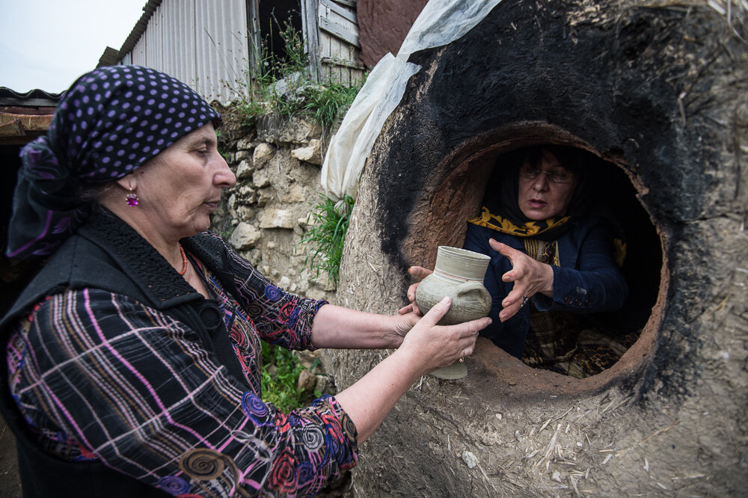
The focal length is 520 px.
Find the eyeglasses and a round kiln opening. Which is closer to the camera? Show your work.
Eyeglasses: pixel (550, 174), depth ≈ 128.2 cm
Round kiln opening: pixel (604, 195), depth ≈ 145.7 cm
Comparison: 128.2 < 145.7
Answer: eyeglasses
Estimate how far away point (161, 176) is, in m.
0.895
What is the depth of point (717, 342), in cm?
81.3
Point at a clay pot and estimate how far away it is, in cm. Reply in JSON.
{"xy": [456, 285], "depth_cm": 103.7}
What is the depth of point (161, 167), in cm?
89.3
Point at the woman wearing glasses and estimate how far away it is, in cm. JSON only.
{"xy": [544, 257], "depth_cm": 132.9}
